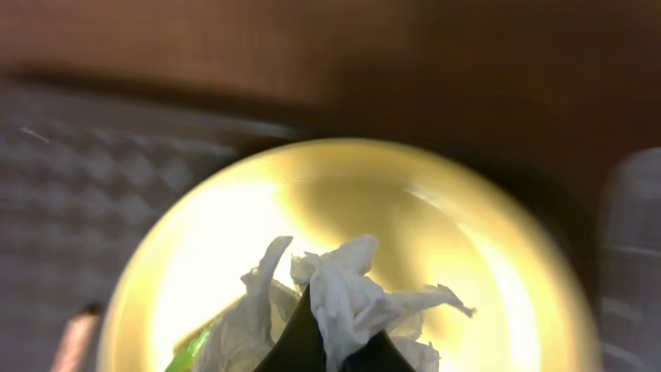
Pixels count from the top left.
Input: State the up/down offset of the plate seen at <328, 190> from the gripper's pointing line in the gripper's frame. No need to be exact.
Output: Up: 11mm
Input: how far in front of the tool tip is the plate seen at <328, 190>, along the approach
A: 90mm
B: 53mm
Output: B: 53mm
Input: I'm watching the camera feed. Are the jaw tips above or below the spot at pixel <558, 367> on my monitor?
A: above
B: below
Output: A: above
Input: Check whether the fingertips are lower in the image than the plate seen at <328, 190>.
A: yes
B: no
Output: A: yes
